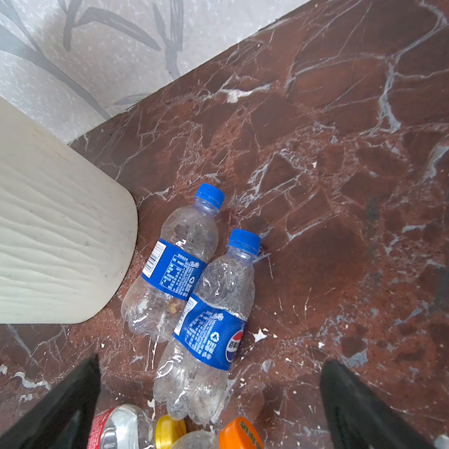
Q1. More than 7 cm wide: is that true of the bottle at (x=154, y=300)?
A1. no

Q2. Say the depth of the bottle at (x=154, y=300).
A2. 9.4 in

